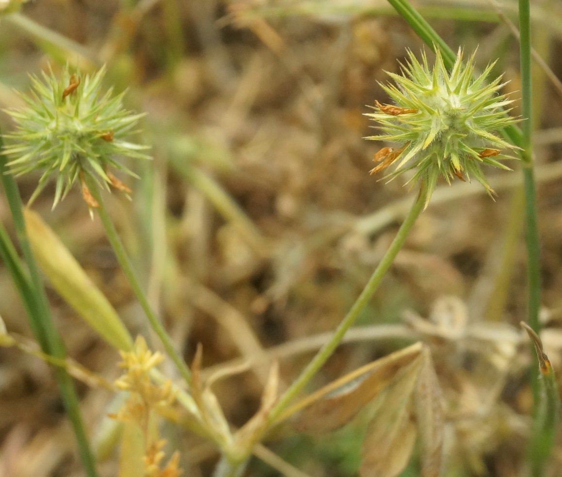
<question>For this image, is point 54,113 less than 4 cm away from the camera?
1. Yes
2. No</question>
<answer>2</answer>
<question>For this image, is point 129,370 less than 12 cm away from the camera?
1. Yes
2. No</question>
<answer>1</answer>
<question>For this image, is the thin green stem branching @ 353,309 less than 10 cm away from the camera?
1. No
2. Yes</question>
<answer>2</answer>
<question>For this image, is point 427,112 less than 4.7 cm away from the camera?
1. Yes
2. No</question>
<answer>2</answer>
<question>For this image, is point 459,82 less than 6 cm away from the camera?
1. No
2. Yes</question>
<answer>1</answer>
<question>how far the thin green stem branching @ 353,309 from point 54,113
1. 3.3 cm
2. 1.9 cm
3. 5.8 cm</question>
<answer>1</answer>
